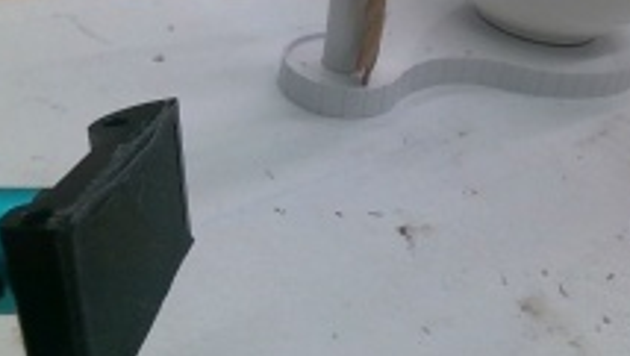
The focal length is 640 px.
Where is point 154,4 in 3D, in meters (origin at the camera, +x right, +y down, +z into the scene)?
(-0.090, -0.099, 0.362)

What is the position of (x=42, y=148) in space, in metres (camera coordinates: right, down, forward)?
(-0.104, -0.012, 0.252)

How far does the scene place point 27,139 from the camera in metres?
0.255

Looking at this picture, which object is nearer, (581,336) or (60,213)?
(60,213)

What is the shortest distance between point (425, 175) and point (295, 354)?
4.11 inches

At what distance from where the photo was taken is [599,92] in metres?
0.332

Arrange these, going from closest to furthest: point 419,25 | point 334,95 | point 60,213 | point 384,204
1. point 60,213
2. point 384,204
3. point 334,95
4. point 419,25

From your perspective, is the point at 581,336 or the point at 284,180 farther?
the point at 284,180

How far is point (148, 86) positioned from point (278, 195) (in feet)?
0.306

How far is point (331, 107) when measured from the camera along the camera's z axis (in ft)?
0.948

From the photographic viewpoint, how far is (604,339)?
8.09 inches

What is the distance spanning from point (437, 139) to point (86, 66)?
0.166m

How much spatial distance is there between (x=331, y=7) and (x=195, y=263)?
5.32 inches

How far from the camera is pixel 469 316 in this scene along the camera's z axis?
0.207 metres

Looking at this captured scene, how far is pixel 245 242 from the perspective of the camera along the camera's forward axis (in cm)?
22.3

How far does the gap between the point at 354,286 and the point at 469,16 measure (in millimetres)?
217

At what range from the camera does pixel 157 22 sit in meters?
0.345

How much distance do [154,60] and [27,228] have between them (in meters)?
0.257

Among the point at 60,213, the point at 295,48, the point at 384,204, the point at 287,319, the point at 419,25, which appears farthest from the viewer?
the point at 419,25

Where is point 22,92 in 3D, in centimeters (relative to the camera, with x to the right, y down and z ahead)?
(-12.5, -3.7, 27.9)

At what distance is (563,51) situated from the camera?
13.48 inches

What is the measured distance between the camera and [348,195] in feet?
0.815

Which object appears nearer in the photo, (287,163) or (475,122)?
(287,163)
